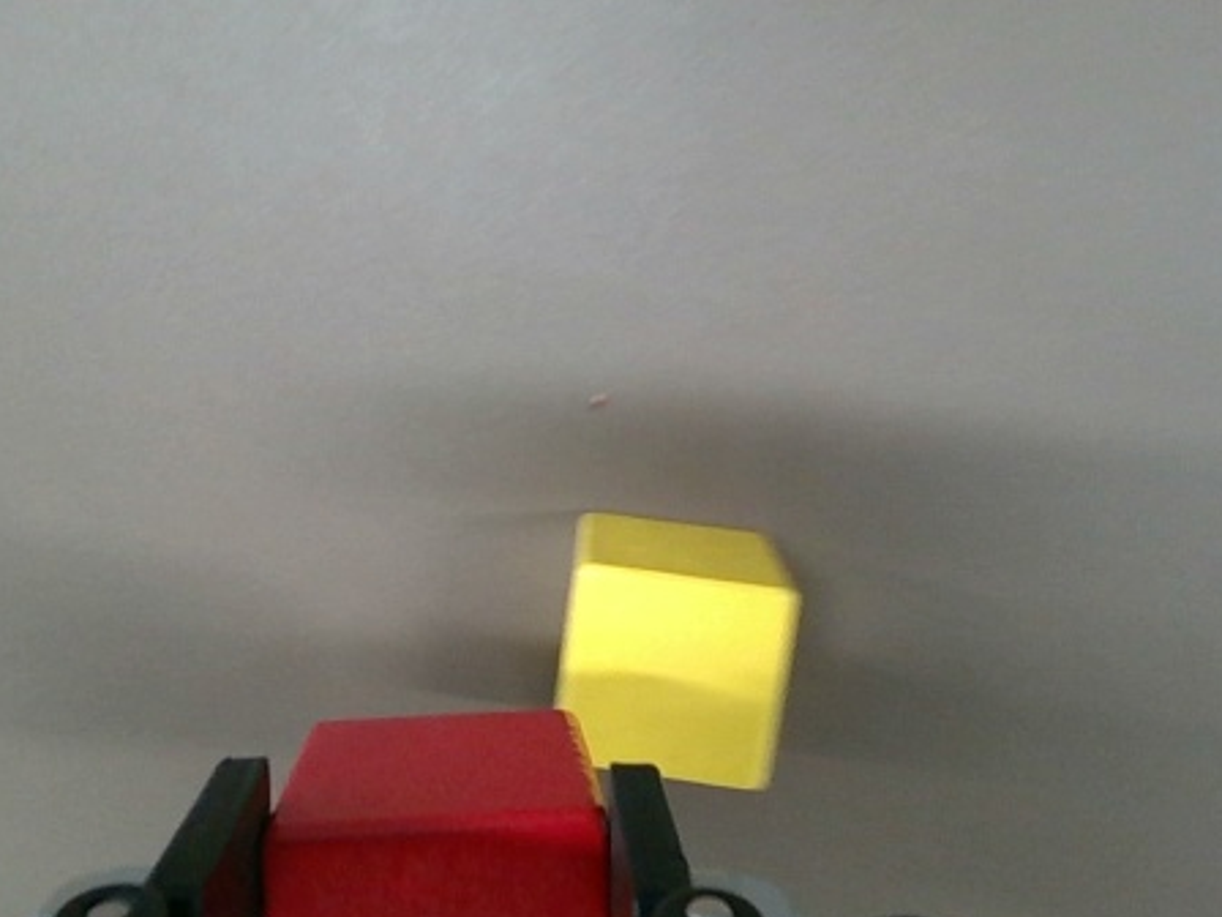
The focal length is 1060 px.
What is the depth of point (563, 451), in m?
0.286
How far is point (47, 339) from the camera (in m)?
0.291
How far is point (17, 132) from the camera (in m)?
0.282
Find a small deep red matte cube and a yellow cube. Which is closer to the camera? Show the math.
Small deep red matte cube: pixel (435, 850), depth: about 14.5 cm
Yellow cube: pixel (677, 639), depth: about 24.2 cm
Compare the depths: 14.5 < 24.2
Closer to the camera: small deep red matte cube
